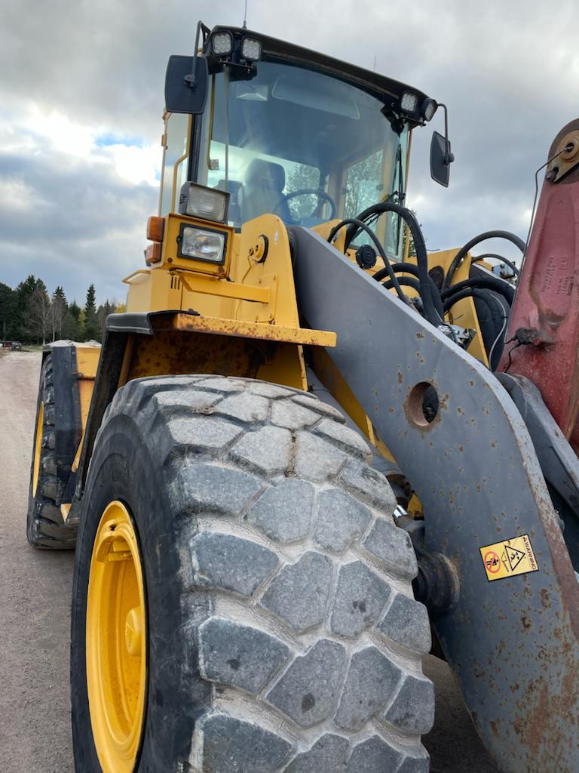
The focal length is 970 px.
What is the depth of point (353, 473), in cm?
355.9
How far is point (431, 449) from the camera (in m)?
3.786
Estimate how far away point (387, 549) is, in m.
3.449
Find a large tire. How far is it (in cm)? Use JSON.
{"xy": [259, 586], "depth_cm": 329.2}
